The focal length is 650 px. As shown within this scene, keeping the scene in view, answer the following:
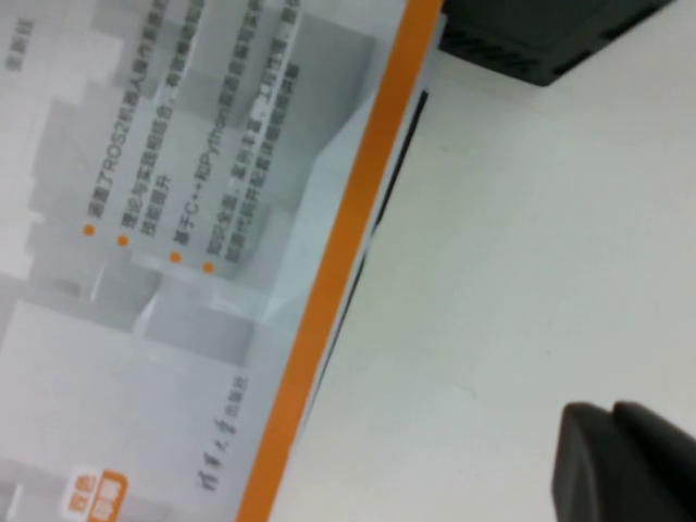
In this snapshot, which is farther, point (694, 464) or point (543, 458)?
point (543, 458)

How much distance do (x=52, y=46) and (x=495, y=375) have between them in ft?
0.600

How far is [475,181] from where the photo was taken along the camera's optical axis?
24.6 cm

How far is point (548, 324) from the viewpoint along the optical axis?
0.250 m

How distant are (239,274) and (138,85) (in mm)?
53

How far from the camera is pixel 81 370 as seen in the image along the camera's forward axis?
6.49 inches

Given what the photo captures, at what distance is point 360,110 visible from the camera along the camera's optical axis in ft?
0.551

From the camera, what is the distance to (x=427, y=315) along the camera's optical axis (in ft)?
0.806

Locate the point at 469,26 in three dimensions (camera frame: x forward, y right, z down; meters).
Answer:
(0.218, 0.043, -0.080)

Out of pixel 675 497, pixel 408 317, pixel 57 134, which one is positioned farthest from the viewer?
pixel 408 317

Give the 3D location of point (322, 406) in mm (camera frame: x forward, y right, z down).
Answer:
(243, -6, 51)

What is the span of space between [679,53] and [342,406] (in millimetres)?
186

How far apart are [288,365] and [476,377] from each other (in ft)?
0.340

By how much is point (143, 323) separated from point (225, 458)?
0.133 feet

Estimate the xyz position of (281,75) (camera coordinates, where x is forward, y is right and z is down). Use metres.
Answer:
(0.166, -0.015, -0.049)

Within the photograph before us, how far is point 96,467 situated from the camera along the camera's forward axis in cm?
16.5

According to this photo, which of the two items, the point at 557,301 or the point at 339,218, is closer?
the point at 339,218

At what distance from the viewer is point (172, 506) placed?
168 millimetres

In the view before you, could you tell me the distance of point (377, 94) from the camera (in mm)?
168

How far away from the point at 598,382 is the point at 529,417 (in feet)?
0.099

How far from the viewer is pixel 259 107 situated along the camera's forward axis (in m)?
0.166

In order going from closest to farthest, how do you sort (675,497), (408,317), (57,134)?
(675,497) < (57,134) < (408,317)

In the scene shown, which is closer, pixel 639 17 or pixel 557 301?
pixel 639 17
